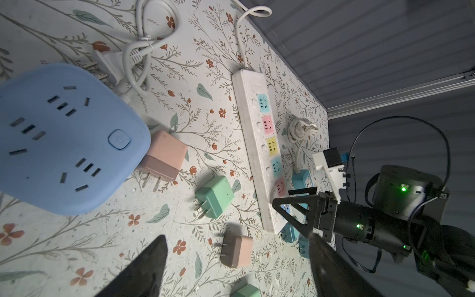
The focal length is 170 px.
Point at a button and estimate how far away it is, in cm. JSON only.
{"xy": [119, 139], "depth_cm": 15.6}
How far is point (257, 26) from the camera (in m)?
0.45
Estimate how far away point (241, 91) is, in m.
0.31
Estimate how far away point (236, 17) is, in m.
0.36
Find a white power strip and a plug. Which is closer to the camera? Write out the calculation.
White power strip: pixel (249, 84), depth ≈ 31.2 cm
Plug: pixel (215, 195), depth ≈ 23.2 cm
Depths: 23.2 < 31.2
Answer: plug
